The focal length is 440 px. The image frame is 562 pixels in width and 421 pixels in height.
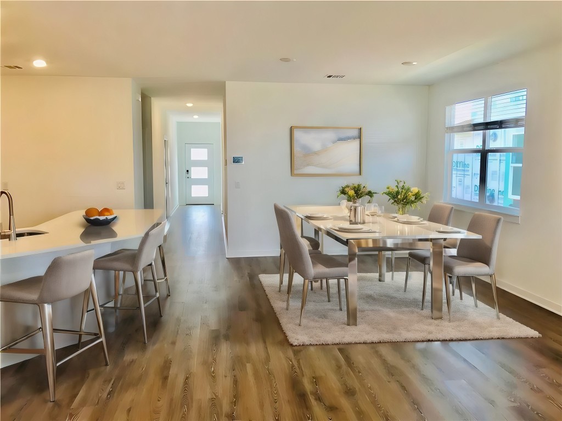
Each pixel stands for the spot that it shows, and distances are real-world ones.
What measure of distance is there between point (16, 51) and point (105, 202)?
2068 millimetres

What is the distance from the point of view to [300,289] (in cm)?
446

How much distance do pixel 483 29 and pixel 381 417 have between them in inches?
120

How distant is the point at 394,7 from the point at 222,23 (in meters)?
1.30

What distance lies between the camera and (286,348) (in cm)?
308

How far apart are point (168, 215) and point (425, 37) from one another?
7823 mm

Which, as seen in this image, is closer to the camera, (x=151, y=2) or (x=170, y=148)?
(x=151, y=2)

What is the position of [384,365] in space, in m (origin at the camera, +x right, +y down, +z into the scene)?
(0.66, 0.99, 2.81)

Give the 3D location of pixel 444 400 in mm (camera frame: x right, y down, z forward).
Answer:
(885, 1034, 2395)

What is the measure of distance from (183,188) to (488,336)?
38.4 ft

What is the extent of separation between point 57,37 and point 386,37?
112 inches

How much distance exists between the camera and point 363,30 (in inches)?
143

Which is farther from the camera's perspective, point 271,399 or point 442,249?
point 442,249

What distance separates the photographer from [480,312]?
379 centimetres

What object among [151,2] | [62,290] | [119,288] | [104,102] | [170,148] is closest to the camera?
[62,290]

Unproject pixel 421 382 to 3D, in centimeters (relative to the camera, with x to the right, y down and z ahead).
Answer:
(82, 101, 259)

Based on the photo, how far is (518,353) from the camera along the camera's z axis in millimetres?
3004

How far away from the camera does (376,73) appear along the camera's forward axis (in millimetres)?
5371

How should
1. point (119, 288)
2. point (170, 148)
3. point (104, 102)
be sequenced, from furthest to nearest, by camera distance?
point (170, 148) > point (104, 102) > point (119, 288)

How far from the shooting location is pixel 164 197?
910cm

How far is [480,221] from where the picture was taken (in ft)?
12.6

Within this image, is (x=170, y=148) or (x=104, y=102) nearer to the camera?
(x=104, y=102)

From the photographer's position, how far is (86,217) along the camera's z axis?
3615 millimetres
